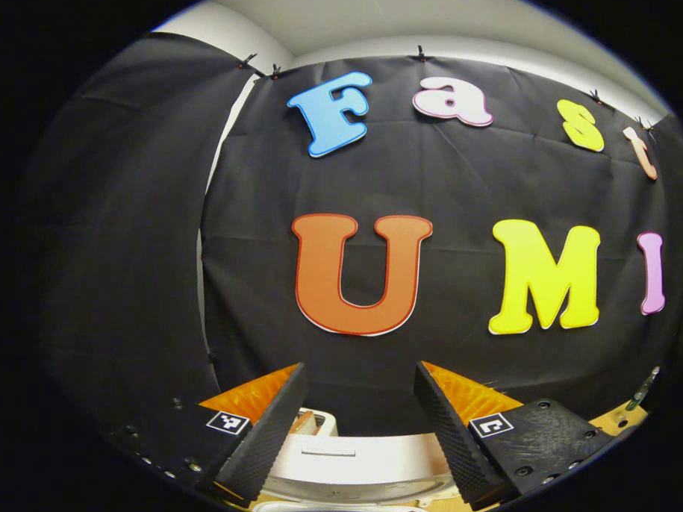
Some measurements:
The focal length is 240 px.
more remote of pixel (484, 267) and pixel (396, 172): pixel (396, 172)
camera-to-pixel (560, 252) distance: 40.0 centimeters
depth at pixel (475, 354): 42.5 centimeters
straight-line distance pixel (396, 172) to pixel (475, 354): 51.8 centimeters
